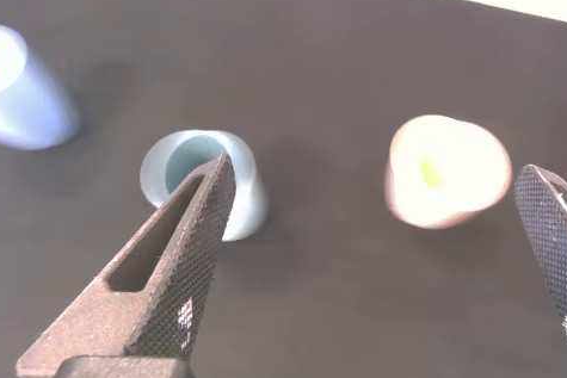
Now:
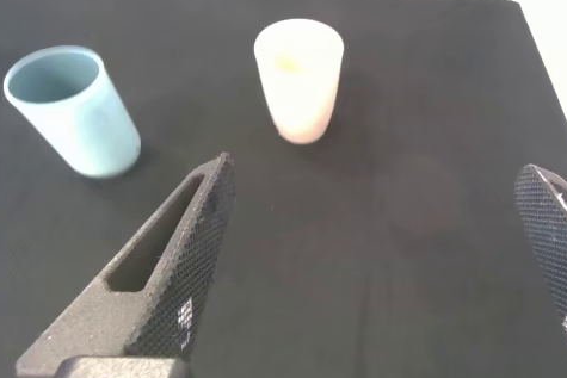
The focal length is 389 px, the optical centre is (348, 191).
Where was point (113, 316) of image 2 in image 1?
on the gripper
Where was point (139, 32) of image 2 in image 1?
[257, 50]
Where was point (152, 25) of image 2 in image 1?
[270, 41]
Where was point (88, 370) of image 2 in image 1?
on the gripper
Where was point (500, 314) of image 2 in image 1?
out of view
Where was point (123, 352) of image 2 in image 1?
on the gripper
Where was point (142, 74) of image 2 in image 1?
[260, 110]
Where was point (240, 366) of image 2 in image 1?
out of view
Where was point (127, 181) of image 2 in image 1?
[244, 247]
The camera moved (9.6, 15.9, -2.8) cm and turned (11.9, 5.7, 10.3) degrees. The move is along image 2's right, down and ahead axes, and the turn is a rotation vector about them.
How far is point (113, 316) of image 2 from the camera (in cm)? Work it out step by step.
Same point in image 1: it moves with the camera, so can't triangulate
Estimated depth ≈ 7.3 cm
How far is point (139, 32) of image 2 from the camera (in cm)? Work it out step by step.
Same point in image 1: (257, 50)
Lens distortion: small
With the camera's turn undone = (257, 50) rotated by (-11.9, -5.7, -10.3) degrees = (204, 154)
Shift in y = 154 - 32 = 122 px
Pixels from centre = 154 - 191 = -37 px
Depth = (focal length · move down - pixels from centre · move ahead) / shift = (389 · 15.9 - (-37) · (-2.8)) / 122 = (6185.1 - 103.6) / 122 = 6081.5 / 122 = 49.8 cm
